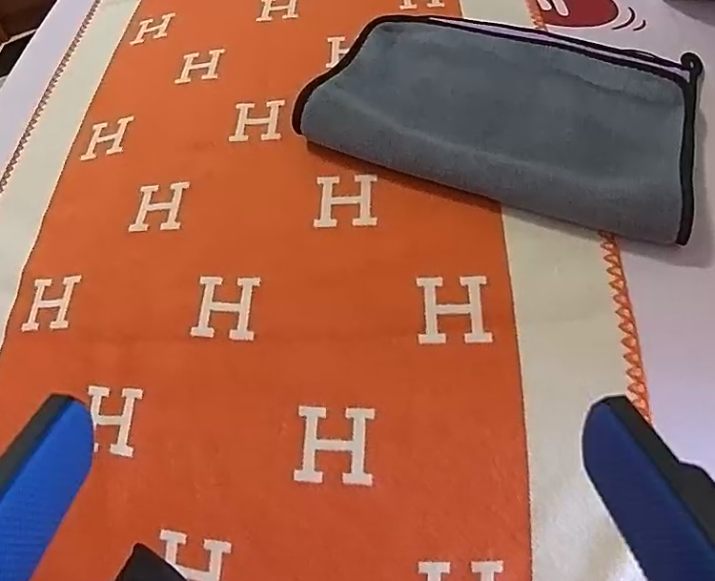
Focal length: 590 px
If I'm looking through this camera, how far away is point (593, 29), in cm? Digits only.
47.4
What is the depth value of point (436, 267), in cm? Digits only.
37.5
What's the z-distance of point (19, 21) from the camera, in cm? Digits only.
208.0
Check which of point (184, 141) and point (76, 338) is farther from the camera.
point (184, 141)
